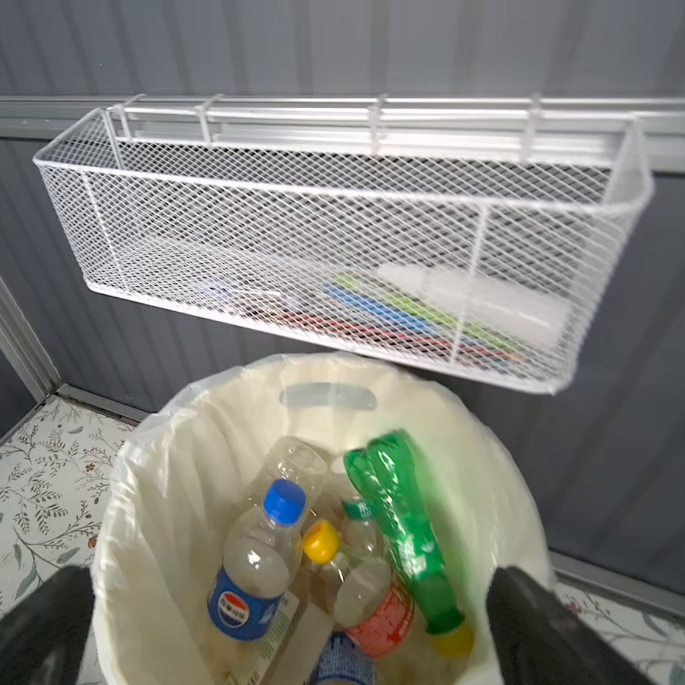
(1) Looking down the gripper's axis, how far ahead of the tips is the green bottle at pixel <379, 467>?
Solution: about 19.3 centimeters
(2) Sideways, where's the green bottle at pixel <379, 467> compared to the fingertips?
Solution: right by 7.4 centimeters
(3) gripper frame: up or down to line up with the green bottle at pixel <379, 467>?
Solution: down
